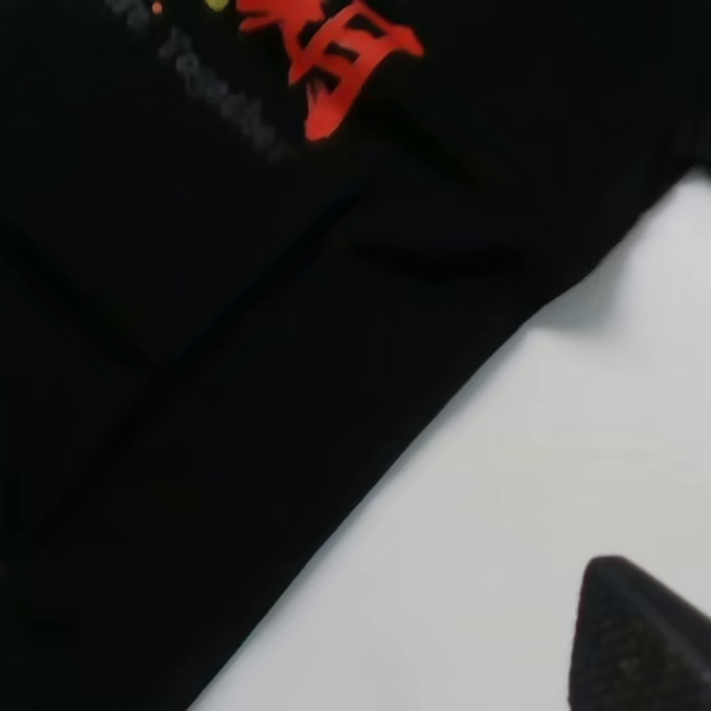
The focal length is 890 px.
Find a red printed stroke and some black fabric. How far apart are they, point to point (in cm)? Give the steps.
Red printed stroke: at (323, 104), depth ≈ 34.2 cm
Black fabric: at (126, 329), depth ≈ 32.7 cm
Gap in the image plane ≈ 11.3 cm
Depth gap = 34.2 − 32.7 = 1.5 cm
Distance = √(gap in the image plane² + depth gap²) = √(11.3² + 1.5²) = 11.4 cm
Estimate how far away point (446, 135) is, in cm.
34.2
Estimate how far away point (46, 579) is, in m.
0.32
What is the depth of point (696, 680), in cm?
9.2
